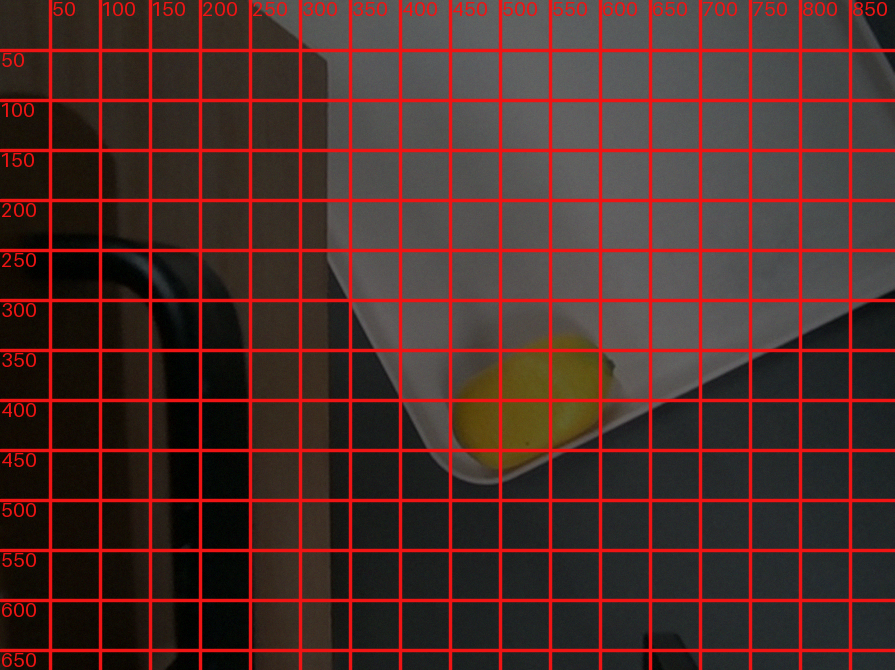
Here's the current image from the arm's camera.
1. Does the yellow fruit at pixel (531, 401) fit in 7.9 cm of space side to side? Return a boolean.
True
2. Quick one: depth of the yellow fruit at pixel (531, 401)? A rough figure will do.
31 cm
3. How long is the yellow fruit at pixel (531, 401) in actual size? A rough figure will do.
8 cm
